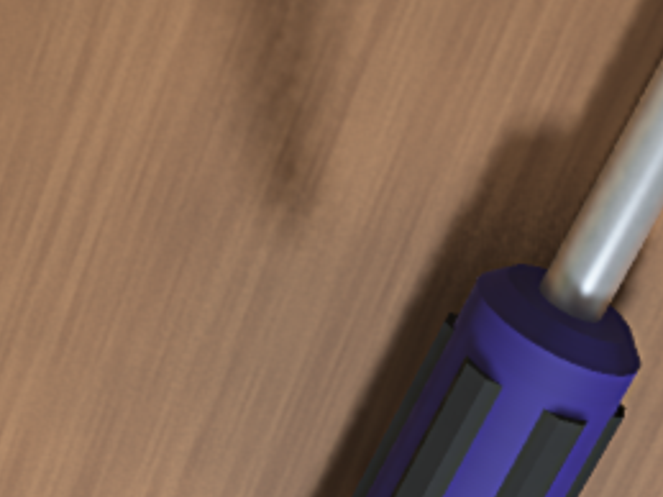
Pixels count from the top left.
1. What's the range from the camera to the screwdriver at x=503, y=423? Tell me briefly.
6.6 in from the camera.
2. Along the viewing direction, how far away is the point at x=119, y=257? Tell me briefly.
7.7 in, roughly.
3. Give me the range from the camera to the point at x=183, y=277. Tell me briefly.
About 7.7 in from the camera.
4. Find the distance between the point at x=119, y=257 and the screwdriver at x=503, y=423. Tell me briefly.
Roughly 2.5 in.
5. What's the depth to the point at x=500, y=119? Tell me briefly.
I'd say 7.1 in.
